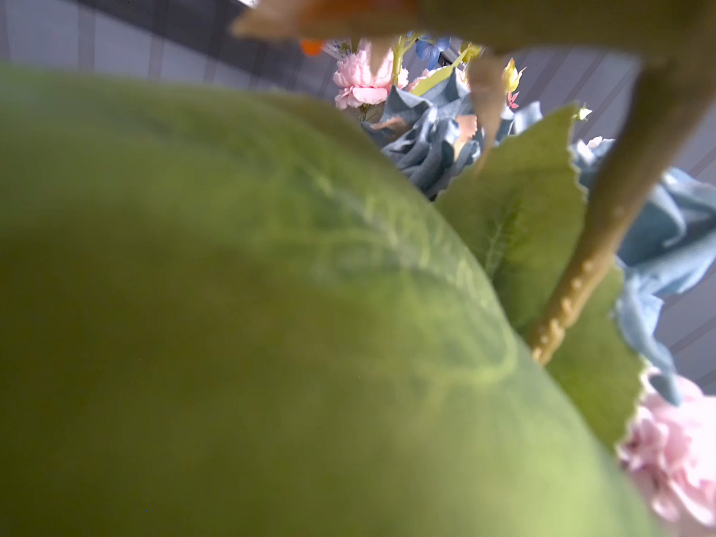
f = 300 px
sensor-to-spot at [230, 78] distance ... 41.6 cm.
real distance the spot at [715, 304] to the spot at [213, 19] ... 80.8 cm.
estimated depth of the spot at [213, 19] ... 36.6 cm.
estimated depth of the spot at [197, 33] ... 36.5 cm.
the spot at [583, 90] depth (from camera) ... 51.6 cm.
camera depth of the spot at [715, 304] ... 43.2 cm.
